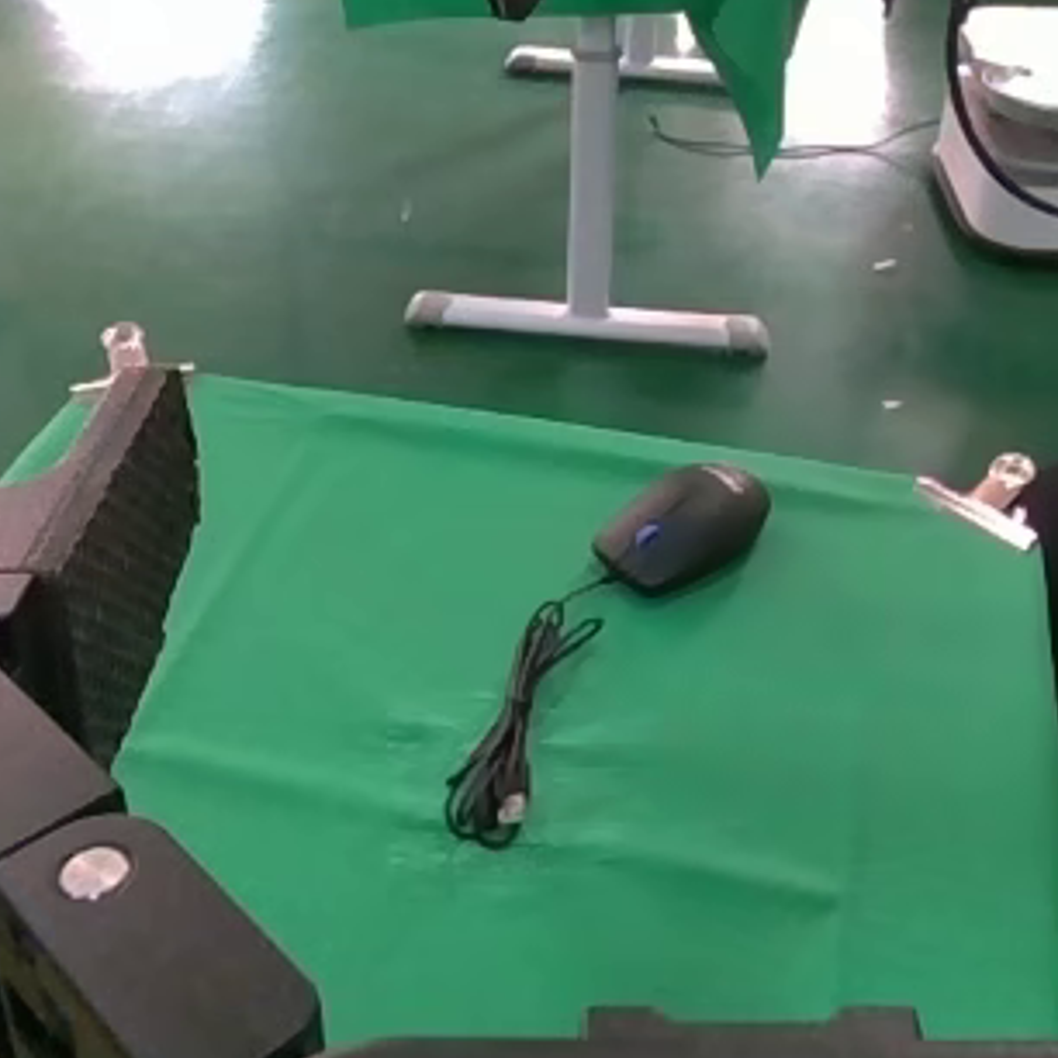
**Does the black mouse measure wider than 9 centimetres across?
[a] Yes
[b] No**
b

